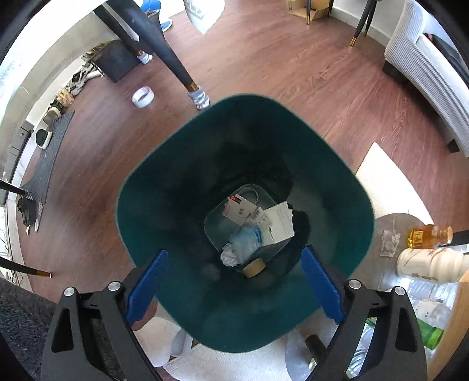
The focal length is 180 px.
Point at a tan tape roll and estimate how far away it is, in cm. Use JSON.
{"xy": [254, 268], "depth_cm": 36.5}
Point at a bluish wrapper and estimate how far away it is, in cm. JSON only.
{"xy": [248, 239], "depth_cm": 35.7}
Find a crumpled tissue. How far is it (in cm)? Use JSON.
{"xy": [229, 256], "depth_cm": 34.2}
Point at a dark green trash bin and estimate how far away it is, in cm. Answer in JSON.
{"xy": [164, 188], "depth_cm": 23.1}
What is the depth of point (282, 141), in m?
0.218
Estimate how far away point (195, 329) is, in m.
0.140
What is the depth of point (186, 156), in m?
0.214
